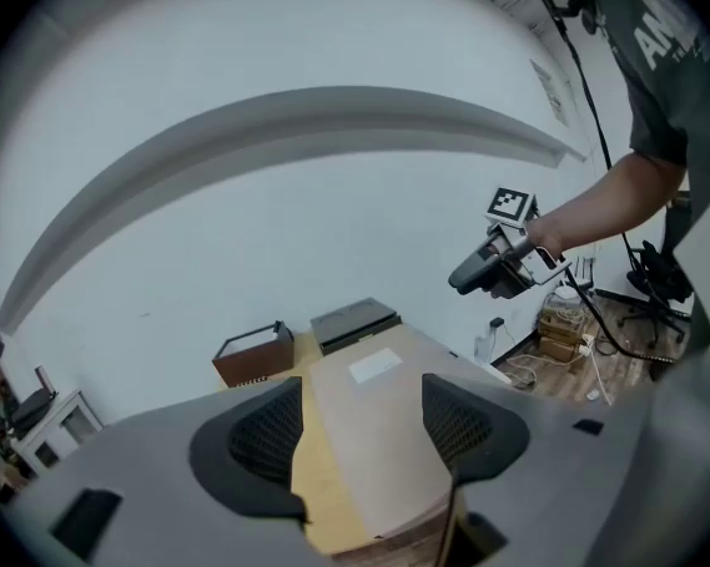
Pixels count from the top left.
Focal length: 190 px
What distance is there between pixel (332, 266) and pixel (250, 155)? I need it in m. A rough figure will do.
~0.48 metres
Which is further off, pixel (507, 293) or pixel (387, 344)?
Pixel (387, 344)
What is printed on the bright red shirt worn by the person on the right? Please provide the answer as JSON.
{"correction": "The shirt is not bright red; it is dark grey or green.", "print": "White lettering, partly visible"}
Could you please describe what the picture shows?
The picture shows a fisheye view past two dark gripper fingers towards a table with a large flat panel and box-like objects against a white wall, while a person at the right holds a device bearing a black-and-white square marker.
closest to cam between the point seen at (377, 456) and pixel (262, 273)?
The point seen at (377, 456)
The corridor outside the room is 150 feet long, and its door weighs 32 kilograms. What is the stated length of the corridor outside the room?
150 feet
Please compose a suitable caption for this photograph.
A wide-angle gripper view of a work surface beside a white wall, with a person's arm extended at the right.
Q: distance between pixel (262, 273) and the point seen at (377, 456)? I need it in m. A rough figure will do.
~0.60 metres
